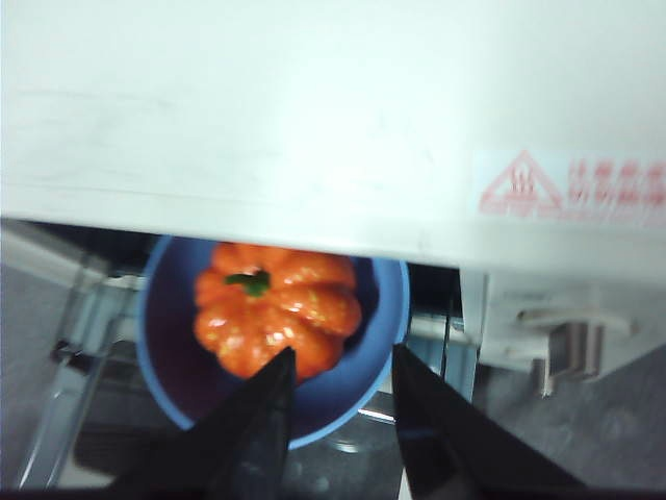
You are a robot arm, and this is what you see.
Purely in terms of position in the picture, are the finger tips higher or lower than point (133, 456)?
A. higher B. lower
A.
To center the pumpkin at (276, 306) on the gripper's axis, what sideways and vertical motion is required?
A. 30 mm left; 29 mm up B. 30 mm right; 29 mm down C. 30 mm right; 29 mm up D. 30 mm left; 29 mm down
D.
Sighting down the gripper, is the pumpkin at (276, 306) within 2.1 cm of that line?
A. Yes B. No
B.
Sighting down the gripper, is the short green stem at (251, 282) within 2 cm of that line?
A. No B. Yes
A.
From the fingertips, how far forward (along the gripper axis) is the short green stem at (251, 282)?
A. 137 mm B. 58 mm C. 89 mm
C.
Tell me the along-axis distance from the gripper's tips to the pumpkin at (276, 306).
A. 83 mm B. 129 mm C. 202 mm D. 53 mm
A.
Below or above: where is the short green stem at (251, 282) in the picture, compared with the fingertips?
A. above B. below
A.
